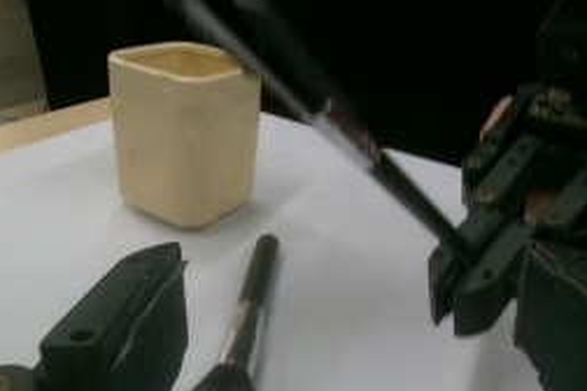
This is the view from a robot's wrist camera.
Measured across, the cream square cup comes to 96 mm.
